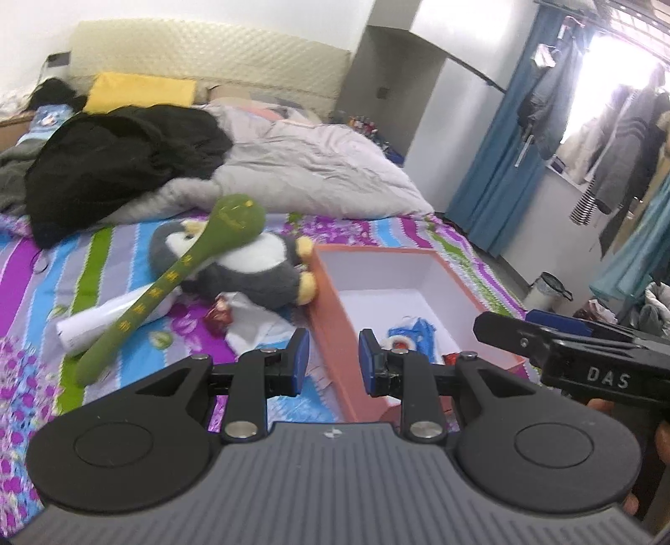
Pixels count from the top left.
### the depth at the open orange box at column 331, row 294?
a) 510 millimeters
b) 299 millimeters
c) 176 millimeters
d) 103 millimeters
a) 510 millimeters

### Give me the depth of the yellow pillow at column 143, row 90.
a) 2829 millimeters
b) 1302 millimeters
b) 1302 millimeters

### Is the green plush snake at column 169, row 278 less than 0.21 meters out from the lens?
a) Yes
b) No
b) No

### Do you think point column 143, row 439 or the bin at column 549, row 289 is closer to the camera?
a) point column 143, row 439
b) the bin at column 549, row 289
a) point column 143, row 439

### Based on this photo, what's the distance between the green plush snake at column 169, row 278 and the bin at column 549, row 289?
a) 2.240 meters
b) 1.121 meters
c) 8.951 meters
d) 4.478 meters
a) 2.240 meters

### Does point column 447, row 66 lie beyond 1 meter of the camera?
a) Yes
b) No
a) Yes

